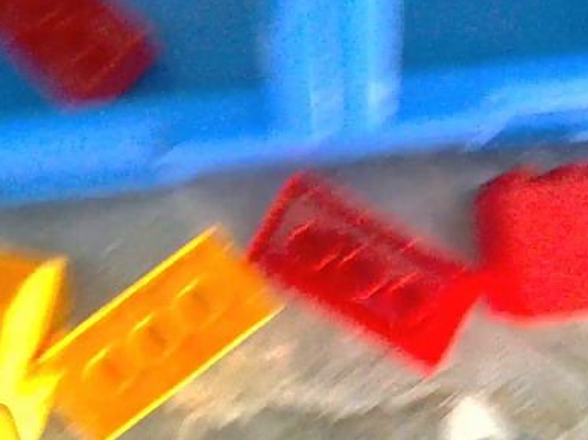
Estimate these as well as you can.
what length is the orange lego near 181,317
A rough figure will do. 7cm.
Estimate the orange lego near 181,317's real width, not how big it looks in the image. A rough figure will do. 3cm.
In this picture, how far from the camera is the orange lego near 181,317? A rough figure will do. 17cm.
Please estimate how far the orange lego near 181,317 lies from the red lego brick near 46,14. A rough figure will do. 10cm.
